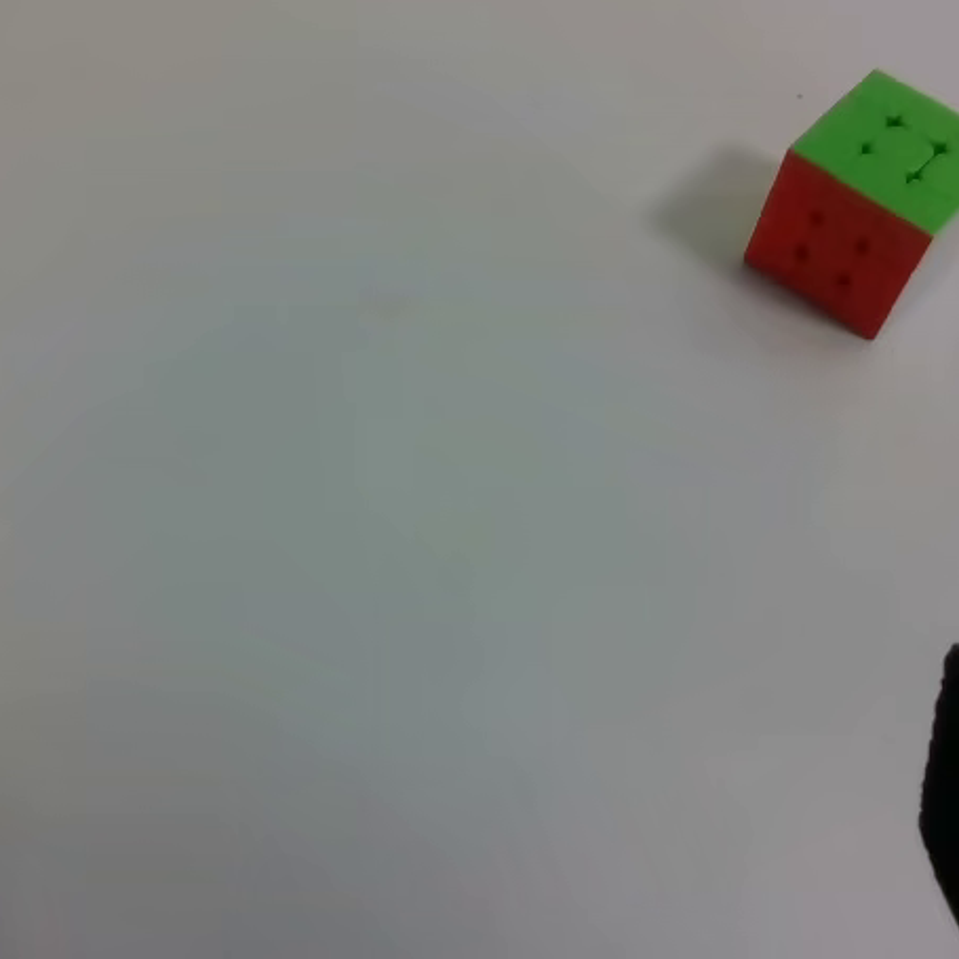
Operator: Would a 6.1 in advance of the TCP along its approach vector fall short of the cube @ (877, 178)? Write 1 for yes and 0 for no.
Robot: 1
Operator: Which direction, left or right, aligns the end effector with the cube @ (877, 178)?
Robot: right
